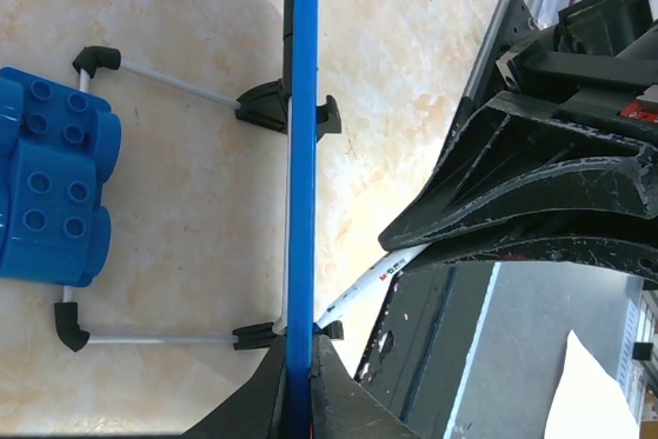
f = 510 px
### How far across, left or right, is the blue toy brick car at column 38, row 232 from the jaws (cm)? Round it.
11 cm to the left

### How much reach is still needed along the approach axis to get level with the blue toy brick car (cm)? Round it.
7 cm

### Along the gripper's pointing direction, would the white marker at column 394, row 259 lie beyond a 4 cm advance? True or false?
True

### Can you confirm the jaws are lined up with the white marker at column 394, row 259 to within 5.1 cm? True or false?
False

